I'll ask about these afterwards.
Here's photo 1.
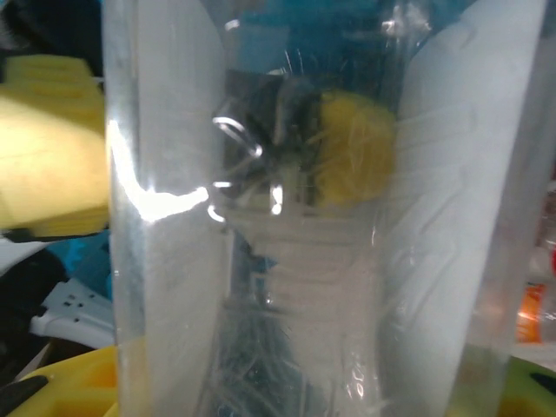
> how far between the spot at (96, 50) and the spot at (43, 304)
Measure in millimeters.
341 millimeters
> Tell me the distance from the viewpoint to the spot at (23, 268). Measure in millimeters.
403 millimeters
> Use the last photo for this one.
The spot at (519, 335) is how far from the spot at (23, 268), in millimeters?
539 millimeters
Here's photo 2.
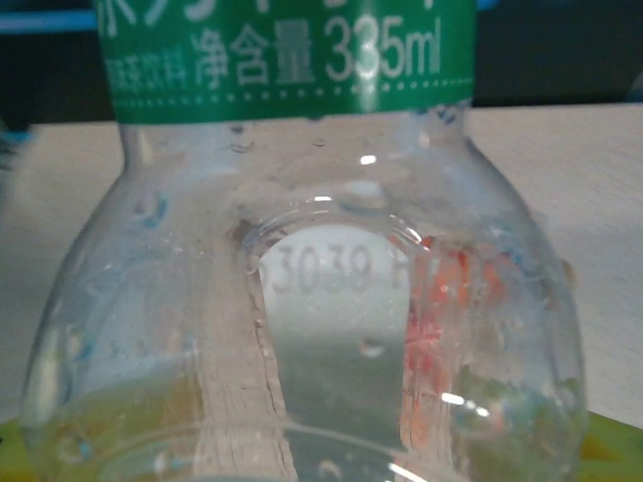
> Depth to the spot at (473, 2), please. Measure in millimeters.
504 millimeters
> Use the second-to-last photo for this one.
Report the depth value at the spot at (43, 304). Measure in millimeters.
399 millimeters
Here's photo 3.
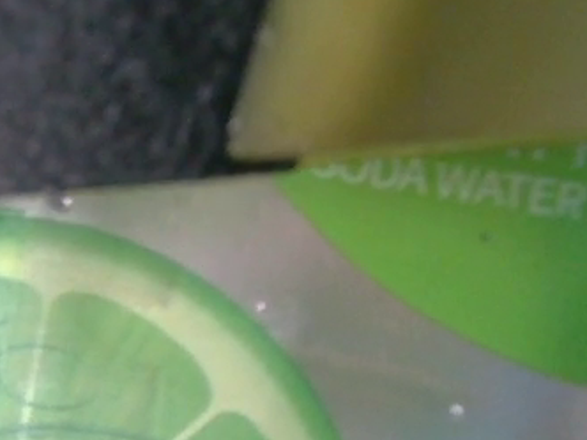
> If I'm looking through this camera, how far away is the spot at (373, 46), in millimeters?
37 millimeters
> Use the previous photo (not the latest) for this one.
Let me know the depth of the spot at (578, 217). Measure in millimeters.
521 millimeters
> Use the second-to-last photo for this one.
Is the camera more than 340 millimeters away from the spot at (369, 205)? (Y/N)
N
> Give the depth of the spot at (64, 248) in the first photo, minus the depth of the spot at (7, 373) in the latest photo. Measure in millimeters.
612 millimeters
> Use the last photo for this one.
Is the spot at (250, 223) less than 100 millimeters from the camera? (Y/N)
Y
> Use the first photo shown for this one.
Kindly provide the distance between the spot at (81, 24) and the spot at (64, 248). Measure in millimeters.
603 millimeters
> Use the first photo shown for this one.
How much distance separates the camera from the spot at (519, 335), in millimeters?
311 millimeters
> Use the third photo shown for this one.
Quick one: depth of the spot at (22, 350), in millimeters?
51 millimeters
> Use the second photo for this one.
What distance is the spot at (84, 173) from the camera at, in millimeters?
550 millimeters
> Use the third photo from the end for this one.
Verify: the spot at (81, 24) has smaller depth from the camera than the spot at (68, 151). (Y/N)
N
